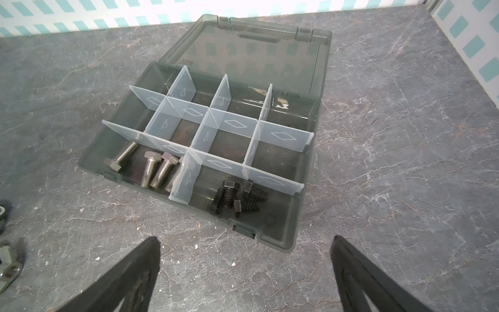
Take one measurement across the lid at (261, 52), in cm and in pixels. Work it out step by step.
Actual size ≈ 30.4 cm
Edge pixels: (180, 38), (326, 64)
Apparent size = √((326 - 180)² + (64 - 38)²) = 148 px
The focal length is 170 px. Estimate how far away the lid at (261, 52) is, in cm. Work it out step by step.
Distance = focal length · actual size / apparent size = 170 · 30.4 / 148 = 34.9 cm
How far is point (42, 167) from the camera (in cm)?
29.7
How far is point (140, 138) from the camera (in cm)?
26.5
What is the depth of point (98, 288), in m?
0.062
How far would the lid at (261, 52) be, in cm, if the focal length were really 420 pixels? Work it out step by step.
Distance = focal length · actual size / apparent size = 420 · 30.4 / 148 = 86.3 cm
